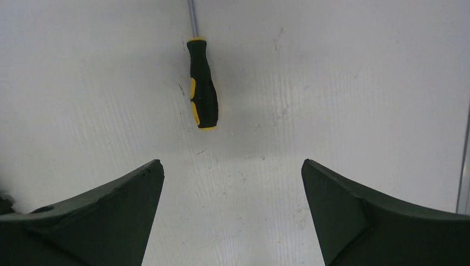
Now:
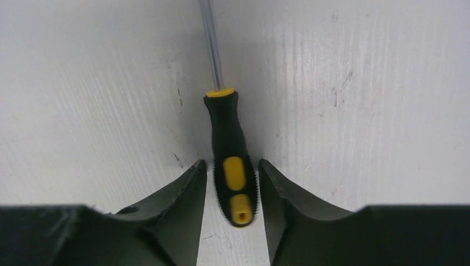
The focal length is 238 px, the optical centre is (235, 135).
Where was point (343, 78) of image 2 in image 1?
[277, 33]
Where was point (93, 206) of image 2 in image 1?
[123, 127]
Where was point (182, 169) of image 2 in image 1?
[183, 96]
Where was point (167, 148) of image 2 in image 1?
[174, 81]
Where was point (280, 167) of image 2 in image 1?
[246, 93]
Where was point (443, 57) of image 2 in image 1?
[331, 19]
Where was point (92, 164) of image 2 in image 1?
[126, 94]
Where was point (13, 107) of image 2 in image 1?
[84, 55]
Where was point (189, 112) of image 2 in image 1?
[188, 56]
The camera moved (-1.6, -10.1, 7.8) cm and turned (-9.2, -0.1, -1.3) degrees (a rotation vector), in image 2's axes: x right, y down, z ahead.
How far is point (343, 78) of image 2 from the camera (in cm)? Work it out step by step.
In image 1: (277, 33)
Lens distortion: small
Corrected for the turn = (277, 33) rotated by (9.2, 0.1, 1.3) degrees = (284, -15)
Parallax in y = -15 - 78 = -93 px
Pixels from centre = -15 - 135 = -150 px
Depth = (focal length * move down - pixels from centre * move ahead) / parallax = (238 * (-10.1) - (-150) * 7.8) / (-93) = (-2403.8 - (-1170)) / (-93) = -1233.8 / (-93) = 13.3 cm
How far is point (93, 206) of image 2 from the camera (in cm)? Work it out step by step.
In image 1: (123, 127)
Lens distortion: small
Corrected for the turn = (123, 127) rotated by (9.2, 0.1, 1.3) degrees = (122, 86)
Parallax in y = 86 - 206 = -120 px
Pixels from centre = 86 - 135 = -49 px
Depth = (focal length * move down - pixels from centre * move ahead) / parallax = (238 * (-10.1) - (-49) * 7.8) / (-120) = (-2403.8 - (-382.2)) / (-120) = -2021.6 / (-120) = 16.8 cm
